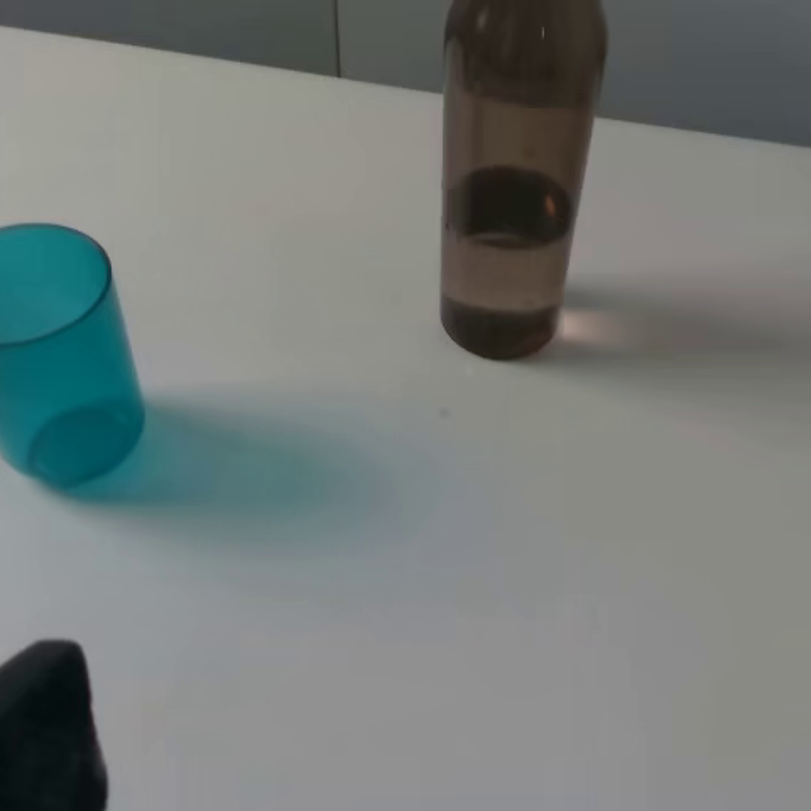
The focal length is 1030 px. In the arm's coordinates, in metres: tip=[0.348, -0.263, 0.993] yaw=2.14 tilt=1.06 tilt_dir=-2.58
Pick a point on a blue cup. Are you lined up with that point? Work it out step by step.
Blue cup: pixel (22, 313)
Going straight down, the gripper lands: below the image
Gap right in the image ~ -0.172 m
Gap up in the image ~ 0.250 m
Image right, in the arm's axes = (cos(yaw), sin(yaw)) = (cos(2.14), sin(2.14)) = (-0.539, 0.842)
Image up, in the arm's axes = (-sin(yaw), cos(yaw)) = (-0.842, -0.539)
Move = gap right * image right + gap up * image up = -0.172 * (-0.539, 0.842) + 0.250 * (-0.842, -0.539) = (-0.118, -0.280) m
New position = tip + move = (0.348, -0.263) + (-0.118, -0.280) = (0.230, -0.543) m
Length of the move = sqrt((-0.118)**2 + (-0.280)**2) = 0.304 m
Lined up (within 0.02 m)? 0.304 >= 0.02, so no
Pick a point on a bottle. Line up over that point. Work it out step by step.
Bottle: pixel (526, 59)
Going straight down, the gripper lands: below the image
Gap right in the image ~ 0.032 m
Gap up in the image ~ 0.289 m
Image right, in the arm's axes = (cos(yaw), sin(yaw)) = (cos(2.14), sin(2.14)) = (-0.539, 0.842)
Image up, in the arm's axes = (-sin(yaw), cos(yaw)) = (-0.842, -0.539)
Move = gap right * image right + gap up * image up = 0.032 * (-0.539, 0.842) + 0.289 * (-0.842, -0.539) = (-0.261, -0.129) m
New position = tip + move = (0.348, -0.263) + (-0.261, -0.129) = (0.087, -0.392) m
Length of the move = sqrt((-0.261)**2 + (-0.129)**2) = 0.291 m
Lined up before the move (within 0.02 m)? 0.291 >= 0.02, so no
